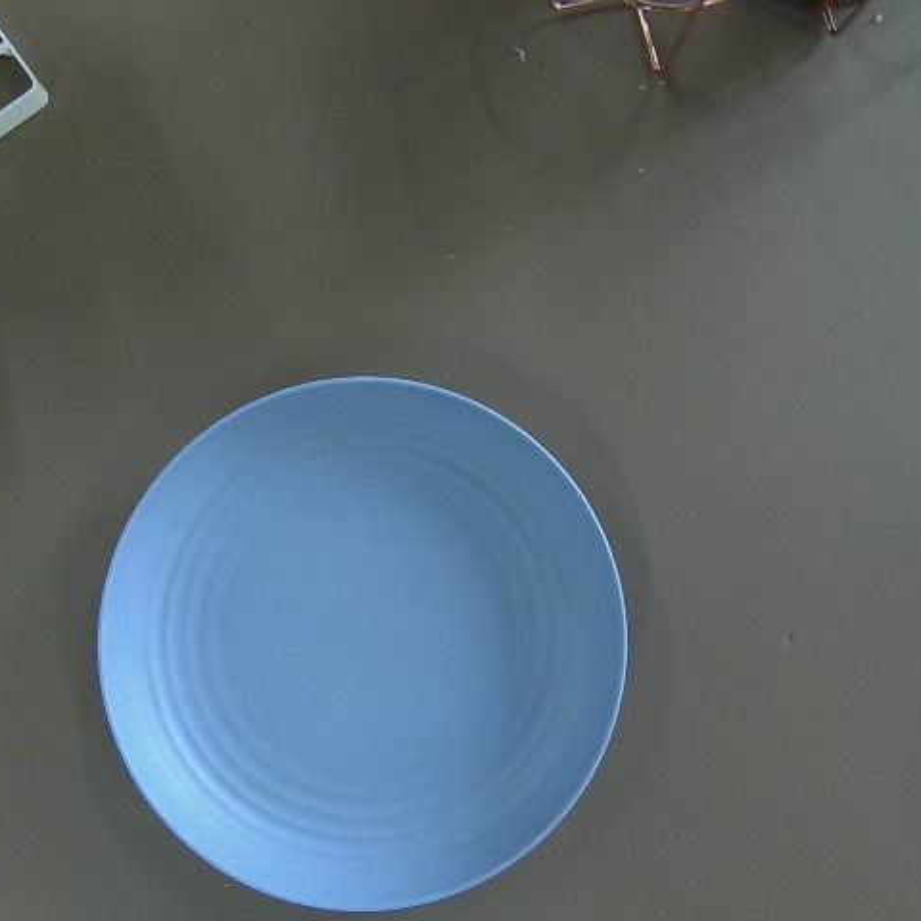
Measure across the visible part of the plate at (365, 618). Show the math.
Real span ≈ 22.9 cm
Edge pixels: (98, 657), (623, 630)
Span in the image = √((623 − 98)² + (657 − 630)²) = 526 px
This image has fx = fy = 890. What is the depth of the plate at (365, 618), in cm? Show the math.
Depth = focal length × real span ÷ span in the image = 890 × 22.9 ÷ 526 = 38.7 cm
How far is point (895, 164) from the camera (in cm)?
43.2
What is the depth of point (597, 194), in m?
0.430
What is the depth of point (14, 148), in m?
0.429
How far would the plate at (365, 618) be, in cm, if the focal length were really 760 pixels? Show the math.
Depth = focal length × real span ÷ span in the image = 760 × 22.9 ÷ 526 = 33.1 cm
